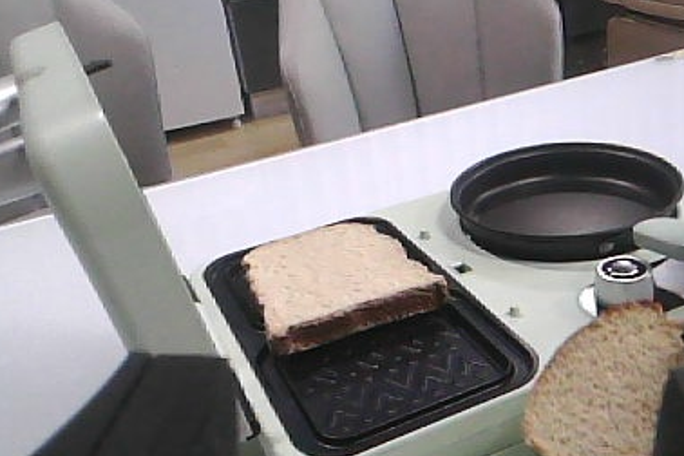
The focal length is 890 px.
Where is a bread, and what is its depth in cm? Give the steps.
Position in the image: (335, 281)
Edges: (259, 305), (407, 258)
Apparent size = √((407 - 259)² + (305 - 258)²) = 155 px
True size ≈ 9.5 cm
Depth = focal length · true size / apparent size = 890 · 9.5 / 155 = 54.5 cm
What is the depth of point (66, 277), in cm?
75.1
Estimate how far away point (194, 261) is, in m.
0.748
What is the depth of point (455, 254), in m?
0.591
